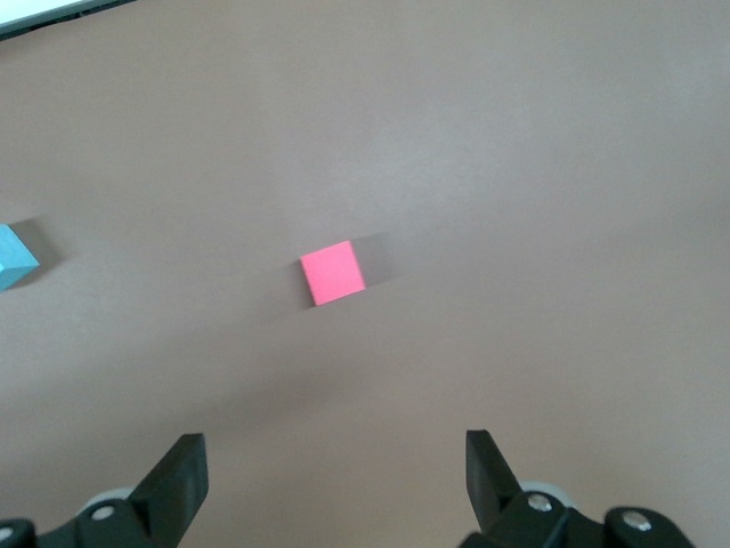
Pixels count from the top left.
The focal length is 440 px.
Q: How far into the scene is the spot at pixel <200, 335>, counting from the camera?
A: 564 millimetres
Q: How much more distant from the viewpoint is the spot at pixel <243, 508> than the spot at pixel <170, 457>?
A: 458 millimetres
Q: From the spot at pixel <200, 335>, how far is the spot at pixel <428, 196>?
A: 341 millimetres
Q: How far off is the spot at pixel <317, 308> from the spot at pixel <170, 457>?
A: 439 millimetres
